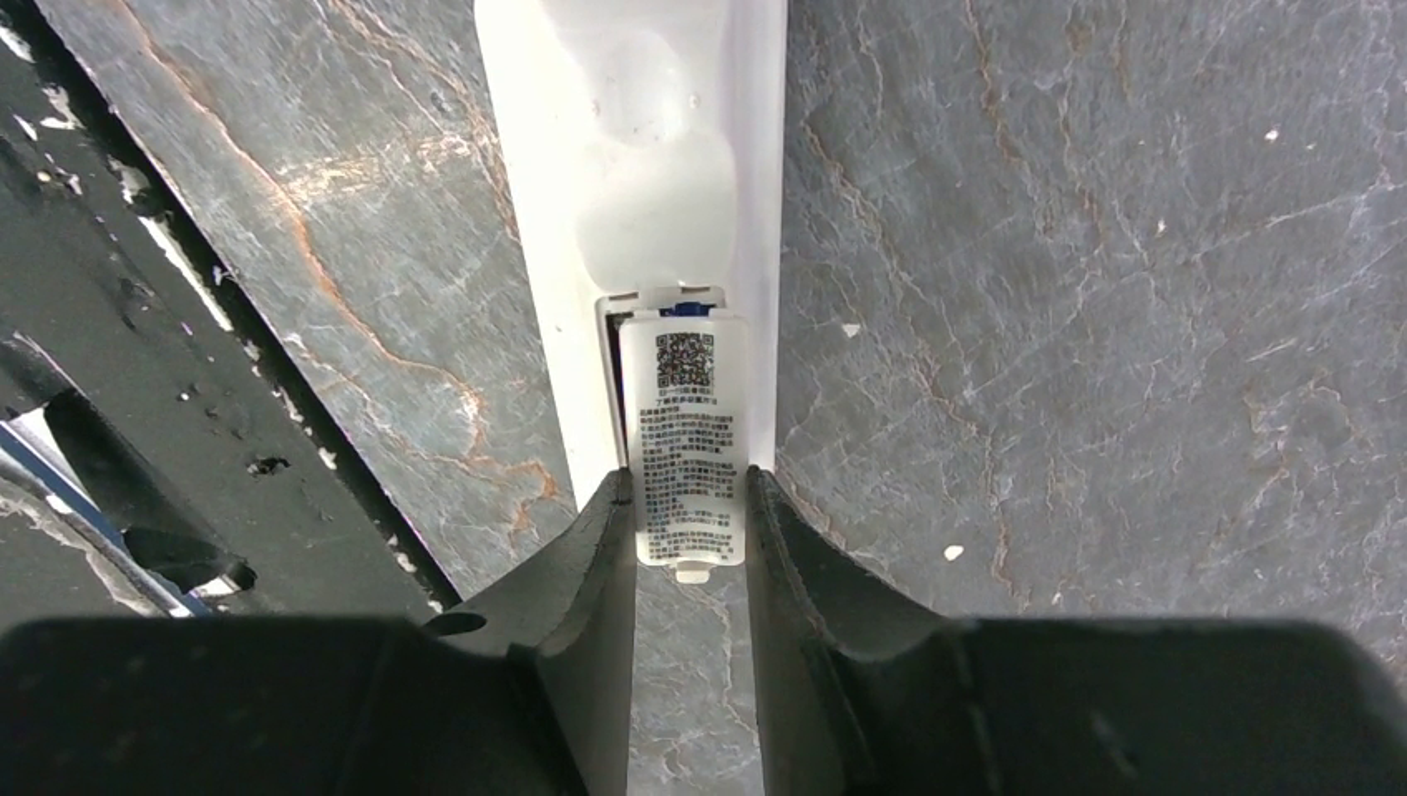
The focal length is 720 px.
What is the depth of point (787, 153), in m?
0.142
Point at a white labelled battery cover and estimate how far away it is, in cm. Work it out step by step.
Pixel: (681, 352)
Edge pixels: (628, 446), (745, 446)
Span in pixels = 745 - 628 = 117 px
Physical span ≈ 2.3 cm
Distance from the camera = focal length × physical span / span in pixels = 720 × 2.3 / 117 = 14.2 cm
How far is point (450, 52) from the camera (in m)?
0.124
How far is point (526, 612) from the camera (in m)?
0.075
